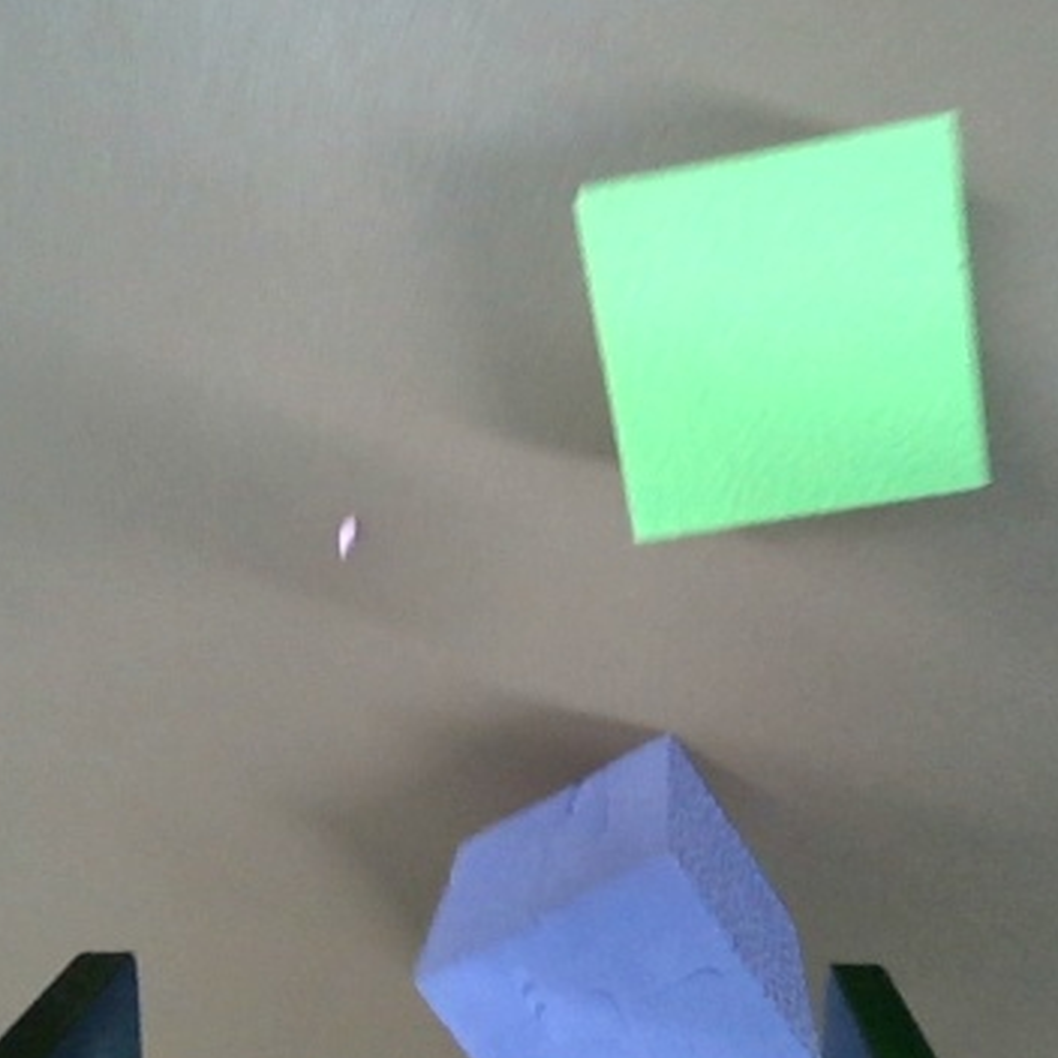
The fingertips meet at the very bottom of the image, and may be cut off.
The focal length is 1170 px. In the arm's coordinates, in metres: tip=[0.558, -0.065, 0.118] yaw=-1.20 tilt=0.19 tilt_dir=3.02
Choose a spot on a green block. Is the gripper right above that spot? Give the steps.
Green block: pixel (788, 323)
Spot straight below the gripper: (559, 707)
Gap right in the image ≈ 0.046 m
Gap up in the image ≈ 0.093 m
Image right, in the arm's axes = (cos(yaw), sin(yaw)) = (cos(-1.20), sin(-1.20)) = (0.362, -0.932)
Image up, in the arm's axes = (-sin(yaw), cos(yaw)) = (0.932, 0.362)
Move = gap right * image right + gap up * image up = 0.046 * (0.362, -0.932) + 0.093 * (0.932, 0.362) = (0.103, -0.009) m
New position = tip + move = (0.558, -0.065) + (0.103, -0.009) = (0.661, -0.074) m
Length of the move = sqrt(0.103^2 + (-0.009)^2) = 0.103 m
Lined up (within 0.02 m)? 0.103 >= 0.02, so no
